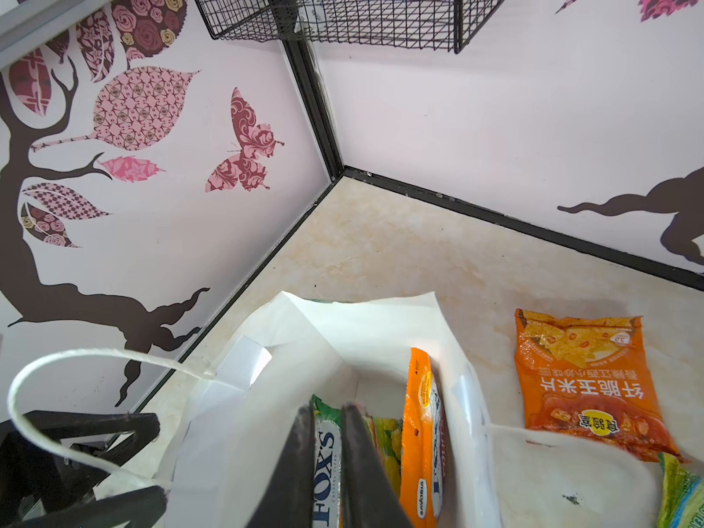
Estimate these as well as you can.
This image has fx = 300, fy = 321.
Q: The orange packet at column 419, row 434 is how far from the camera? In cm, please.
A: It's roughly 26.9cm from the lens.
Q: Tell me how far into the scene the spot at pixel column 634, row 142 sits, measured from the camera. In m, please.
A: 0.384m or so.
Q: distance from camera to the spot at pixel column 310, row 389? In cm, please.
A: The depth is 32.8cm.
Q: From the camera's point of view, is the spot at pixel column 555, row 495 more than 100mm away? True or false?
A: True.
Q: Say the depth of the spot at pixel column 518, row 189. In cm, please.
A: Estimated at 51.2cm.
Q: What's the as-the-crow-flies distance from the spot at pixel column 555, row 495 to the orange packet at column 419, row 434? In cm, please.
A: Best guess: 18.9cm.
